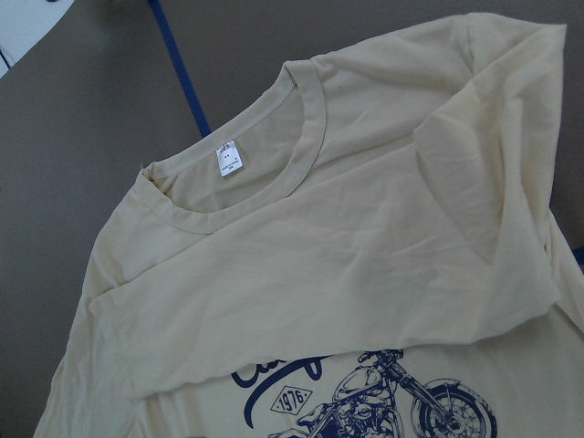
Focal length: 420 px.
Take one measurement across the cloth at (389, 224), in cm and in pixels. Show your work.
Physical size ≈ 36.7 cm
Edges: (104, 226), (556, 224)
Size in pixels = sqrt((556 - 104)^2 + (226 - 224)^2) = 452 px
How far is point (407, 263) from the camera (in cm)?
29.1
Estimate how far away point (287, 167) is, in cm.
33.1
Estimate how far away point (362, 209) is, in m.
0.305
